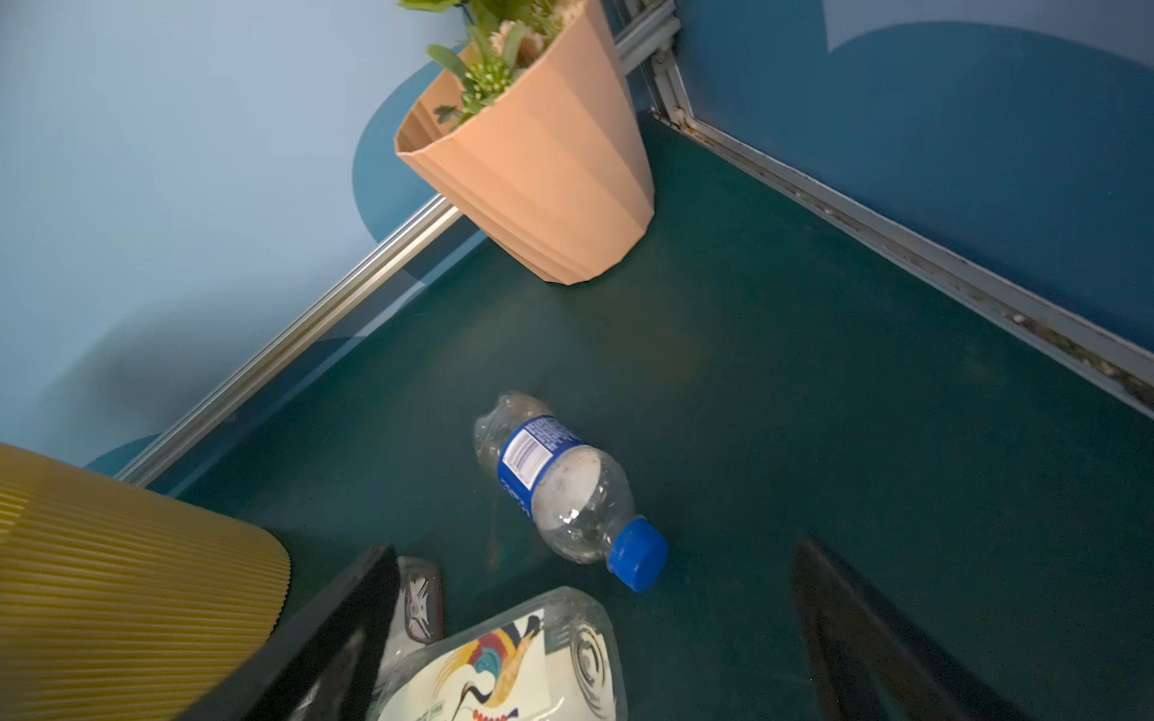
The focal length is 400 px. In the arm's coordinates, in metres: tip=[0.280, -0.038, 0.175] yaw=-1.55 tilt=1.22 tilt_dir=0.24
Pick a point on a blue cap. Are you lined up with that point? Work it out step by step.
Blue cap: at (639, 551)
Spot straight below the gripper: (740, 627)
Gap right in the picture ≈ -0.034 m
Gap up in the picture ≈ 0.029 m
Picture right, in the arm's axes = (cos(yaw), sin(yaw)) = (cos(-1.55), sin(-1.55)) = (0.021, -1.000)
Picture up, in the arm's axes = (-sin(yaw), cos(yaw)) = (1.000, 0.021)
Move = gap right × picture right + gap up × picture up = -0.034 × (0.021, -1.000) + 0.029 × (1.000, 0.021) = (0.028, 0.035) m
Goal = tip + move = (0.280, -0.038) + (0.028, 0.035) = (0.308, -0.003) m
Distance to move = √(0.028² + 0.035²) = 0.045 m
Lined up (within 0.02 m)? 0.045 ≥ 0.02, so no
